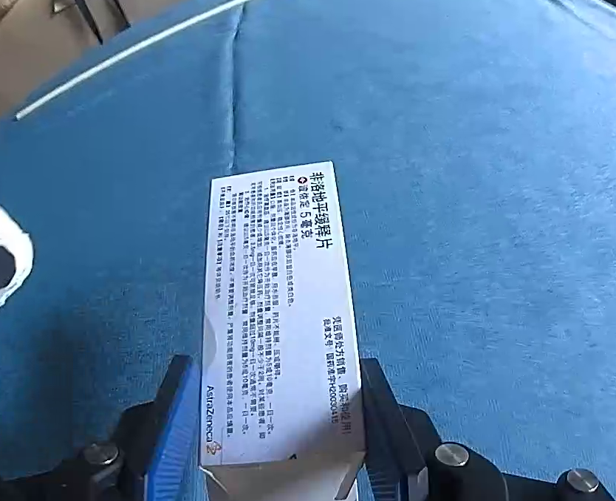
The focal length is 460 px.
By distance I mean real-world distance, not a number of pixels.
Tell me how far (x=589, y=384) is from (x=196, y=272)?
0.675ft

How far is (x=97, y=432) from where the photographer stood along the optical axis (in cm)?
19.0

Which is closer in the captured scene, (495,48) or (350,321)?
(350,321)

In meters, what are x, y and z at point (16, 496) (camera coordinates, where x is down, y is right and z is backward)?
(0.044, -0.051, -0.060)

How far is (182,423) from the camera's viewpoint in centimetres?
9.5

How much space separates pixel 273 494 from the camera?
0.340ft

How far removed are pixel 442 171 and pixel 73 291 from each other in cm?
23.9

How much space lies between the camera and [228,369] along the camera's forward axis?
0.115 meters

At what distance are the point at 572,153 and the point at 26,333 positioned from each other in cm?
36.0

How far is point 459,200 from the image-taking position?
0.784 feet

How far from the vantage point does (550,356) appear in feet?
0.556

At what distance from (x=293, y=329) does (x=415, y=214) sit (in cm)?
14.1

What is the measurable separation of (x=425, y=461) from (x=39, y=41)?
984mm

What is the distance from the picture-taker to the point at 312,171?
15.3 centimetres

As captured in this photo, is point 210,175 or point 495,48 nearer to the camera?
point 210,175

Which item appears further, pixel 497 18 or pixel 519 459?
pixel 497 18

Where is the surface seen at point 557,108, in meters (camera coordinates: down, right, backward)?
(-0.098, 0.177, -0.275)

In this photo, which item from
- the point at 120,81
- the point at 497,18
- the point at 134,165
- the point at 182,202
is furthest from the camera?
the point at 120,81

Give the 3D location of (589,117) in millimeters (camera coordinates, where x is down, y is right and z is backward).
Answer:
(-90, 197, -262)

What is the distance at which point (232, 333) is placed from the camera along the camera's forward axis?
0.398ft

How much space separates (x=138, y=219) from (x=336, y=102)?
0.169 m

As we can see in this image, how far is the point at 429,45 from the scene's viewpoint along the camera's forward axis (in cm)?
37.0

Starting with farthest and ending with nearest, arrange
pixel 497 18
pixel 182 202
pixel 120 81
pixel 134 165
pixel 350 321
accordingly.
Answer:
pixel 120 81 > pixel 497 18 > pixel 134 165 > pixel 182 202 > pixel 350 321
